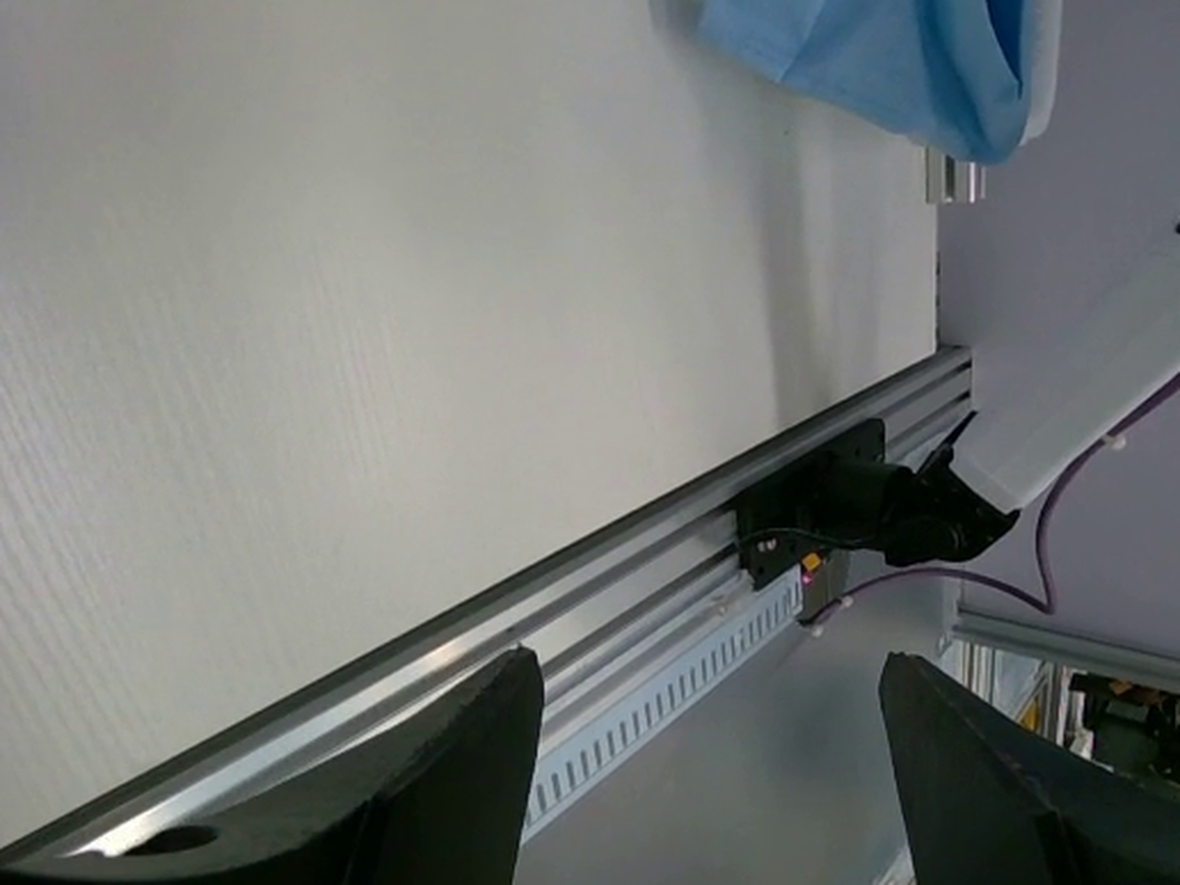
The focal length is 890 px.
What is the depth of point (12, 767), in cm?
26.4
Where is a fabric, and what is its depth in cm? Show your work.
Position in the image: (927, 58)
Opposite edges: (760, 72), (1030, 72)
Size in pixels = 1030 - 760 = 270 px
Actual size ≈ 13.6 cm
Depth = focal length × actual size / size in pixels = 890 × 13.6 / 270 = 44.8 cm
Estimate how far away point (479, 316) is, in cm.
37.9
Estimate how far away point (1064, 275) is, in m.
0.785
